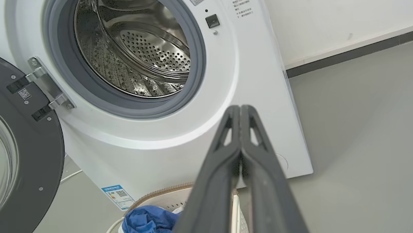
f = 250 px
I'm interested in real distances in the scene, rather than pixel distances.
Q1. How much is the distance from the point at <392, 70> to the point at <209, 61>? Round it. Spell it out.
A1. seventy-eight centimetres

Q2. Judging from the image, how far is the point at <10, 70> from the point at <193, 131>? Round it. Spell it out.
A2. forty centimetres

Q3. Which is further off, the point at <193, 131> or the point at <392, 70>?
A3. the point at <392, 70>

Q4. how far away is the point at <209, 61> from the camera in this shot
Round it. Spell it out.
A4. fifty-three centimetres

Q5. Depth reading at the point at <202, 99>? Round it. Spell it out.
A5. fifty-nine centimetres

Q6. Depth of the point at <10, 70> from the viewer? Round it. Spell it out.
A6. fifty-five centimetres

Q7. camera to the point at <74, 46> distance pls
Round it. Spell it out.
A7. sixty-two centimetres

